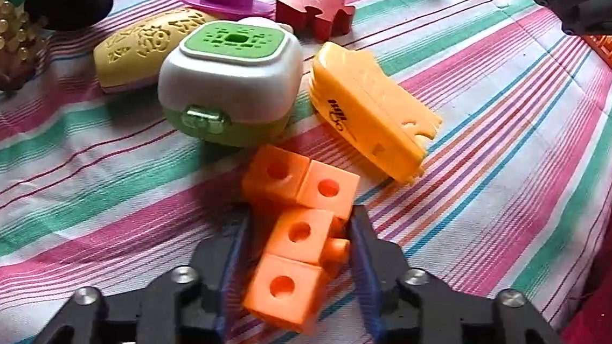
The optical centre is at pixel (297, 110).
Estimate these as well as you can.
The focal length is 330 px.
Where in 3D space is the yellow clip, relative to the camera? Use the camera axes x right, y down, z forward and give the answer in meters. 0.030, -0.006, 0.131
